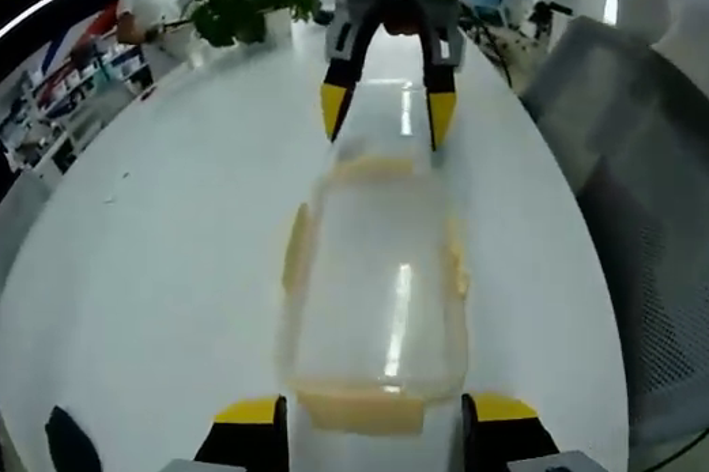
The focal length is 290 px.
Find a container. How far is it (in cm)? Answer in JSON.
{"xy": [373, 338], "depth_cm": 16.6}
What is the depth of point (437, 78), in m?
0.18
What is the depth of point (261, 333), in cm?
17.2
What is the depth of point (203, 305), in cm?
18.5
